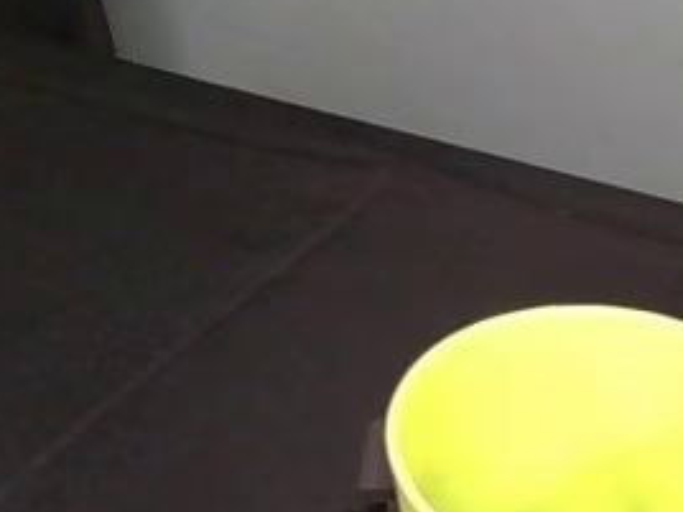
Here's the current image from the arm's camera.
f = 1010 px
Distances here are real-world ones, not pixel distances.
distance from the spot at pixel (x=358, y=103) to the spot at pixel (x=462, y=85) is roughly 12 cm
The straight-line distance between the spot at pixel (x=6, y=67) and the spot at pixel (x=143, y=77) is 9 cm.
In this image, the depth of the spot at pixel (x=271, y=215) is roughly 46 cm.
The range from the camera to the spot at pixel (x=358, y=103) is 90 cm.
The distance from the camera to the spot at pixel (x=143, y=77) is 61 cm.
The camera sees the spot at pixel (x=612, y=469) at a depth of 18 cm.
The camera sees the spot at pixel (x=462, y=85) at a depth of 82 cm.
